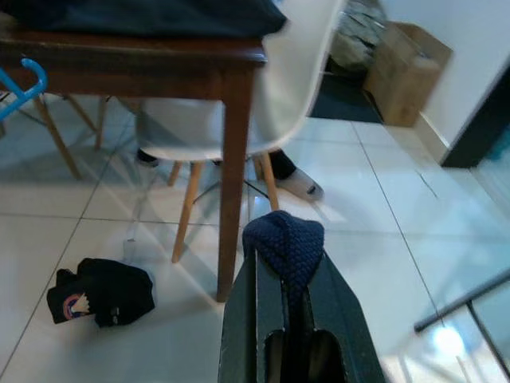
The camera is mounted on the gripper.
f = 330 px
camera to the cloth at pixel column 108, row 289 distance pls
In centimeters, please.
about 88.5 centimeters
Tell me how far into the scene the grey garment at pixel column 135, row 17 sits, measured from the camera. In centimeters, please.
about 45.2 centimeters
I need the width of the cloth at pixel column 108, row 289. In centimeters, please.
about 17.3 centimeters
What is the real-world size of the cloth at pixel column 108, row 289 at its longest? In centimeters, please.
about 27.0 centimeters
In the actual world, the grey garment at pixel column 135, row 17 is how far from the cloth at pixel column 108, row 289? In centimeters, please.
about 70.7 centimeters
